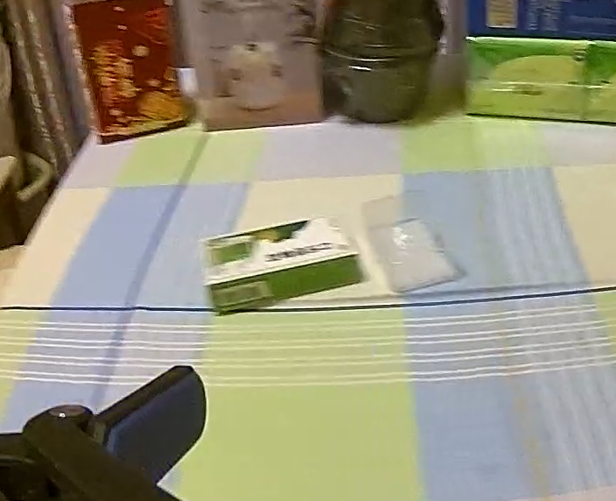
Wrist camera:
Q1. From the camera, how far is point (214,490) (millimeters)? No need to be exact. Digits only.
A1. 375

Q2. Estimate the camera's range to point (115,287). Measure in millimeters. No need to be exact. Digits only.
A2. 531

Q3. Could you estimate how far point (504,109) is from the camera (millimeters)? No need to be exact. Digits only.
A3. 664

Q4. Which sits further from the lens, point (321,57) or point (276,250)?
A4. point (321,57)

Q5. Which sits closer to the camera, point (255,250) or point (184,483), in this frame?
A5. point (184,483)

